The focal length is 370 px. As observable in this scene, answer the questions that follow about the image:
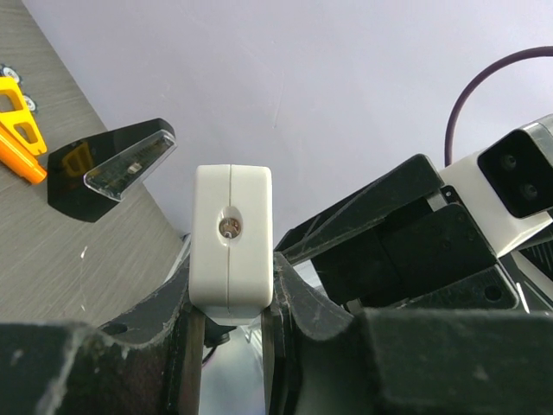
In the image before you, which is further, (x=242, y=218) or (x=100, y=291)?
(x=100, y=291)

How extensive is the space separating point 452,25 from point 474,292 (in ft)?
2.243

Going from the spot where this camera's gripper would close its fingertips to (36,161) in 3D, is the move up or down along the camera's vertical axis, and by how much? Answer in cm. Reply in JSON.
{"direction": "up", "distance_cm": 8.4}

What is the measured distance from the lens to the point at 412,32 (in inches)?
28.65

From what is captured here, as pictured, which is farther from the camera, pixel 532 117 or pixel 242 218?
pixel 532 117

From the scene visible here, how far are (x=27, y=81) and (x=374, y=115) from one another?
649 mm

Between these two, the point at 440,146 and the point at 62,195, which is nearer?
the point at 62,195

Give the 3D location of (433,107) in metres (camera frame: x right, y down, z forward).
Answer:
(0.314, -0.201, 0.778)

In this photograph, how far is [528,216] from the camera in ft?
0.696

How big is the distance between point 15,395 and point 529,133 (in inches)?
8.95

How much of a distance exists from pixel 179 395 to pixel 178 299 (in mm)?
24

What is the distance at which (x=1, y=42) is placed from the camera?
0.568 meters

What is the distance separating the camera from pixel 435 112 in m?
0.781

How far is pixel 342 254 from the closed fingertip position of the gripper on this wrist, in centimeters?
9.7

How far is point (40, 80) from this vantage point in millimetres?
622

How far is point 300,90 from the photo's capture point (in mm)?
767

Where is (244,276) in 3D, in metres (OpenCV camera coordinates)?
(-0.007, 0.016, 0.084)

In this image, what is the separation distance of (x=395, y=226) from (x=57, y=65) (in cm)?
74.0

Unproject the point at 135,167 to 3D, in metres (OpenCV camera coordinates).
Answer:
(-0.213, -0.060, 0.544)

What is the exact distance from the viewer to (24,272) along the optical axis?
0.438m

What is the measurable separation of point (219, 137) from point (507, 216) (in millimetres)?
655

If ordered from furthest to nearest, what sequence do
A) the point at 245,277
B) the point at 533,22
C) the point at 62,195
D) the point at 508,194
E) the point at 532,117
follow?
the point at 532,117 > the point at 533,22 > the point at 62,195 > the point at 508,194 > the point at 245,277

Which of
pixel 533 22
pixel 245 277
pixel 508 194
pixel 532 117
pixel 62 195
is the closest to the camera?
pixel 245 277

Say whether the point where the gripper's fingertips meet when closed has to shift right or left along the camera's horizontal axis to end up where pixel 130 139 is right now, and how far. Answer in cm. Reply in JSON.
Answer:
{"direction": "left", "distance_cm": 19.8}

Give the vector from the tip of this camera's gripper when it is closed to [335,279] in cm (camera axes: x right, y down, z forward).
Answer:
(5.1, 2.5, 8.0)

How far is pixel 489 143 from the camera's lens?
802 mm

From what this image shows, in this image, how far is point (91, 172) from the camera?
52.5 centimetres
